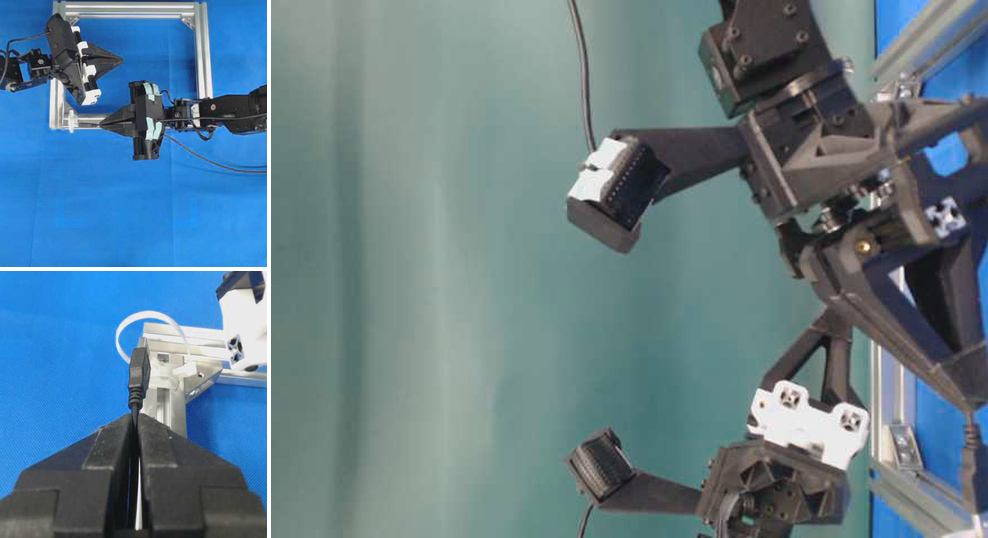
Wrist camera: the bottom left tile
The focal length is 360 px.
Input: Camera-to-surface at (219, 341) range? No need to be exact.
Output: 26 cm
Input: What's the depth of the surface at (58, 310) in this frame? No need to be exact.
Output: 31 cm
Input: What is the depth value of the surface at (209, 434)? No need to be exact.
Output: 25 cm
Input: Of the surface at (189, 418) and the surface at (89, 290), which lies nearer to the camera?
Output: the surface at (189, 418)
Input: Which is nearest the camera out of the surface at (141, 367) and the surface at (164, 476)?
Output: the surface at (164, 476)
